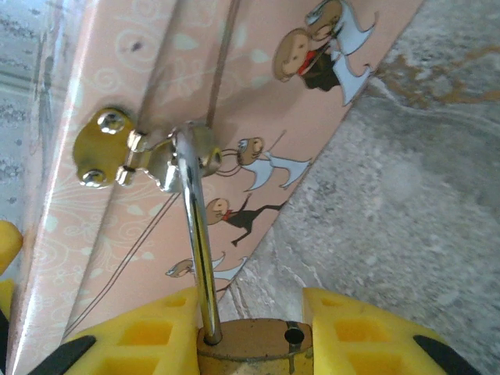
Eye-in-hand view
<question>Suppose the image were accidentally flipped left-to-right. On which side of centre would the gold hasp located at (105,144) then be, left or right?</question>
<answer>right</answer>
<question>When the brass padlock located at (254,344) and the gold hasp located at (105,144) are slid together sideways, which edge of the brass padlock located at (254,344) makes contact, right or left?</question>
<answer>left</answer>
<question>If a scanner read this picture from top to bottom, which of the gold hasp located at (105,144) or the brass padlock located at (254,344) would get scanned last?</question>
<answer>the brass padlock</answer>
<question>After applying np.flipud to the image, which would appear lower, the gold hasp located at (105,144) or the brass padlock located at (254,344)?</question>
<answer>the gold hasp</answer>
